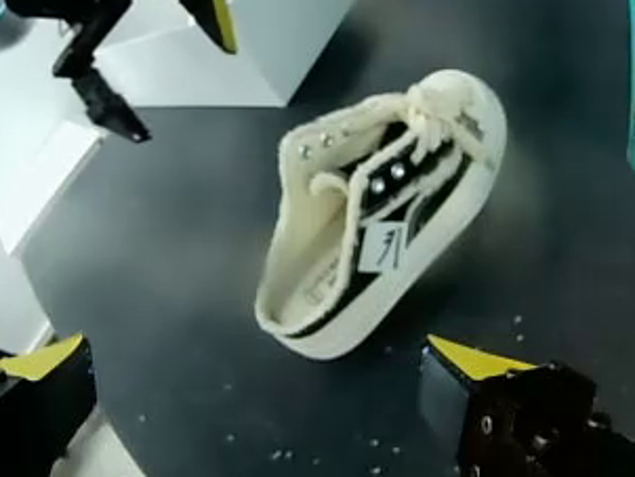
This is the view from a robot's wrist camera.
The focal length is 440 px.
point (120, 457) range from camera (metres): 1.241
point (57, 183) compared to point (463, 148), nearer: point (463, 148)
the shoe near (383, 219) distance to camera (metres): 0.281
point (451, 320) distance from lens (metres): 0.293
